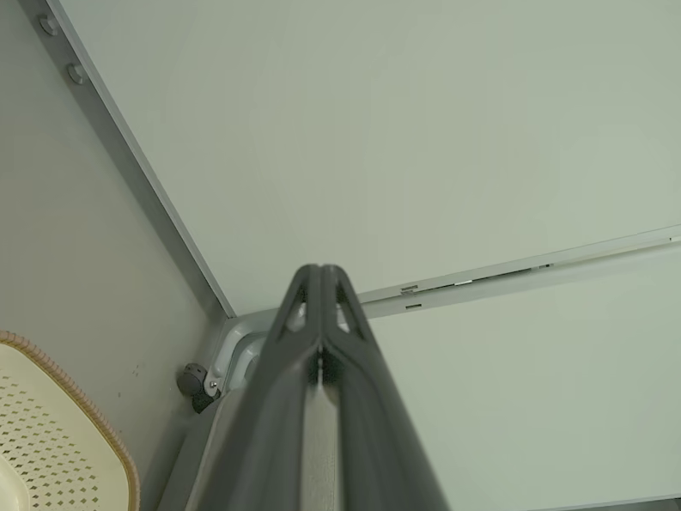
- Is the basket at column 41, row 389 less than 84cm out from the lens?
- yes
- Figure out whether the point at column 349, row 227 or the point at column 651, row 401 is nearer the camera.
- The point at column 349, row 227 is closer.
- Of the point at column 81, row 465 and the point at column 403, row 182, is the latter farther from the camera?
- yes
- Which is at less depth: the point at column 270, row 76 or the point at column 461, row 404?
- The point at column 270, row 76 sits closer.
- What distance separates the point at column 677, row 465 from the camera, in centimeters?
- It's roughly 124.3cm from the lens.
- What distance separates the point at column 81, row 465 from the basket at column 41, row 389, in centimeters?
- Roughly 12.6cm.
